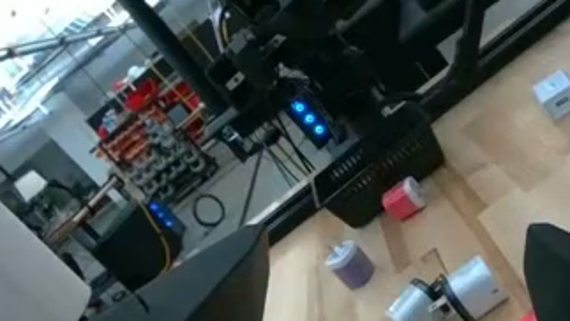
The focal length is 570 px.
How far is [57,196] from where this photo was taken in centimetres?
420.5

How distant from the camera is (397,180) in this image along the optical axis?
24.03 inches

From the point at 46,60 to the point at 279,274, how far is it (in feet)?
12.510

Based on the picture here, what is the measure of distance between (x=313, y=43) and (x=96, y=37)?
3775mm

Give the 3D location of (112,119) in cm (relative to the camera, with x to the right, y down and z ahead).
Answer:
(-120.7, -29.5, 417.9)

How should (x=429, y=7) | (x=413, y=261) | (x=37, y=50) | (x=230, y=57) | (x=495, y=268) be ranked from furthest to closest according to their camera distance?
1. (x=37, y=50)
2. (x=429, y=7)
3. (x=230, y=57)
4. (x=413, y=261)
5. (x=495, y=268)

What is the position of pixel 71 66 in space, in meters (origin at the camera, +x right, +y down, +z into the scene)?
(-1.456, -0.653, 4.086)

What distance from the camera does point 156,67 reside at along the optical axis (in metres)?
4.143

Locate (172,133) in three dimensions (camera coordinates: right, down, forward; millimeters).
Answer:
(-803, -200, 4241)

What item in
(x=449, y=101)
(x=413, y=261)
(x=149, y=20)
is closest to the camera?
(x=413, y=261)

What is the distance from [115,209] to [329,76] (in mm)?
3835

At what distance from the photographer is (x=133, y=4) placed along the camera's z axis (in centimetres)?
116.2

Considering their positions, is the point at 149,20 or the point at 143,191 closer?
the point at 149,20

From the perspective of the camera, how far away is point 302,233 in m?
0.746

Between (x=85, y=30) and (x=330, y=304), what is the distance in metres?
3.905

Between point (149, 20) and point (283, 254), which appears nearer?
point (283, 254)

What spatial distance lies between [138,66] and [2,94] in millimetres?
902

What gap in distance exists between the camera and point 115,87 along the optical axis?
13.598 feet

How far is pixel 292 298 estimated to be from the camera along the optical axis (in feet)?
2.005

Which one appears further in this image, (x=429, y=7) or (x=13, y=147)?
(x=13, y=147)

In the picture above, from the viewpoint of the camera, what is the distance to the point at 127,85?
414.7cm

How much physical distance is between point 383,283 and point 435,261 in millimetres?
55

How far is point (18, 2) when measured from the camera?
3953 millimetres
